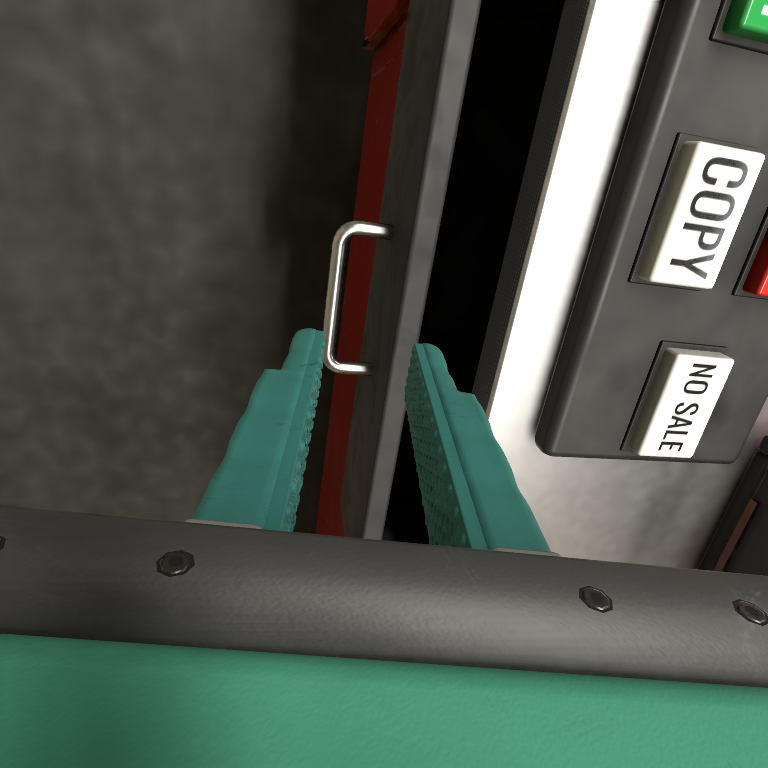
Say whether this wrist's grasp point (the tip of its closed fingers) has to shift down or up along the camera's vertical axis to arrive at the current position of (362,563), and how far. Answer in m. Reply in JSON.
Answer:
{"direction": "down", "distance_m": 0.033}

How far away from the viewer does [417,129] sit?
297 millimetres

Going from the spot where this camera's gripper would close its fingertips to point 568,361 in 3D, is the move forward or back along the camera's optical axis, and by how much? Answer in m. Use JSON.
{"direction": "forward", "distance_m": 0.061}

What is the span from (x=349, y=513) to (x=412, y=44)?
1.135 feet

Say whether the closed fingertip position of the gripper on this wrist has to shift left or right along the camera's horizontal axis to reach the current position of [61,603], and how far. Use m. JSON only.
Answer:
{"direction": "left", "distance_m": 0.030}

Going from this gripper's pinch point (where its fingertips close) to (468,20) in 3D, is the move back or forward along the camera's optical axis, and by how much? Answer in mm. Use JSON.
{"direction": "forward", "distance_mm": 46}

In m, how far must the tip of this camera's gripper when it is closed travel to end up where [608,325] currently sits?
0.131

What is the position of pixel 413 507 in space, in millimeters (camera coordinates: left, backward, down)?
(-28, -484, 115)

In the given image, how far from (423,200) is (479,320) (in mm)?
163

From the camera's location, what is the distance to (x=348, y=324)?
96.1cm

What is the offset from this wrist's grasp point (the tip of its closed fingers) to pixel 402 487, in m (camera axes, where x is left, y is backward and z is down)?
(-0.025, -0.280, 0.105)

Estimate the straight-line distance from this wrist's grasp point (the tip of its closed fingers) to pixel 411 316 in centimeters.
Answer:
11.2

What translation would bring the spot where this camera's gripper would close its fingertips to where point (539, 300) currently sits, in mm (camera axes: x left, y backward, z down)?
(-88, -61, -35)

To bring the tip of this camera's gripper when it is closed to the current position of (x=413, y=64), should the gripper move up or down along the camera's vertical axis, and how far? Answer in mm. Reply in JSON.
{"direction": "up", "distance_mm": 189}

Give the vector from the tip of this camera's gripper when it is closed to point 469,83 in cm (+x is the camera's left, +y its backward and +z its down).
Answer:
(-6.6, -14.8, -19.9)

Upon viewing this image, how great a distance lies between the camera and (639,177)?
9.09 inches

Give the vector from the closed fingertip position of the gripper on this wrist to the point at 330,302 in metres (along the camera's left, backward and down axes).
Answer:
(0.029, -0.148, -0.048)

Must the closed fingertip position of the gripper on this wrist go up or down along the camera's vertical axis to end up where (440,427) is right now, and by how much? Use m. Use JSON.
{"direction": "down", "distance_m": 0.020}

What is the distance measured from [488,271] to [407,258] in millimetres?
135

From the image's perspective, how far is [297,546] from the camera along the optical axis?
0.246 ft
